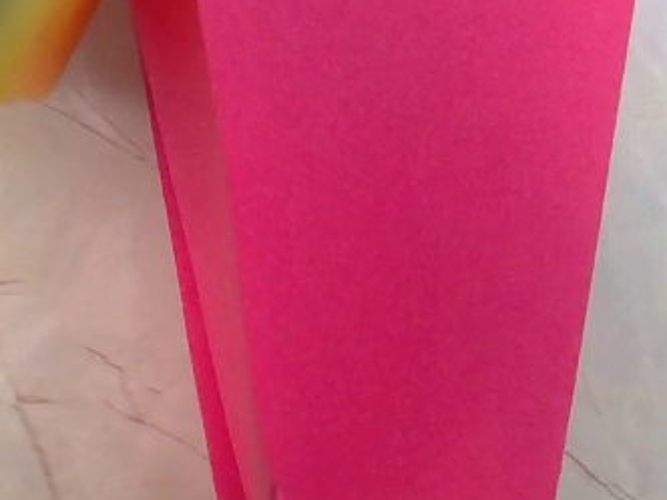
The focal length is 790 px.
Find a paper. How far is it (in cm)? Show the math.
Position in the image: (382, 69)
Opposite edges: (174, 225), (587, 287)
Size in the image = √((587 - 174)² + (287 - 225)²) = 418 px
Real size ≈ 5.9 cm
Depth = focal length · real size / size in the image = 790 · 5.9 / 418 = 11.2 cm
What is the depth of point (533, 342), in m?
0.110
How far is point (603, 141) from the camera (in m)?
0.116
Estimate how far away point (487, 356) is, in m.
0.108
